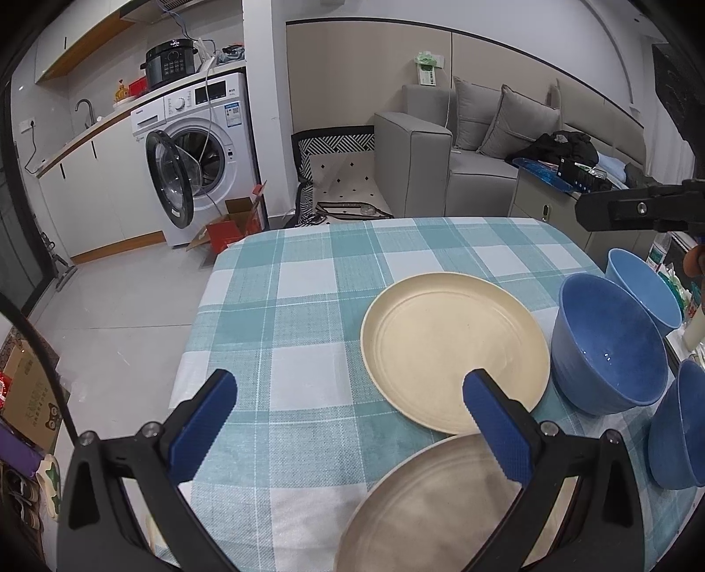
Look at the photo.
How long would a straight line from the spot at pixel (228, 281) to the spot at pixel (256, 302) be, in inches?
2.8
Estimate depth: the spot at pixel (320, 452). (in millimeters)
193
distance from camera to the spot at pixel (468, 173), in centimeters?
100.5
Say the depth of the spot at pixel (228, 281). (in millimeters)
361
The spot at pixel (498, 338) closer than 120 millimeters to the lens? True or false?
false
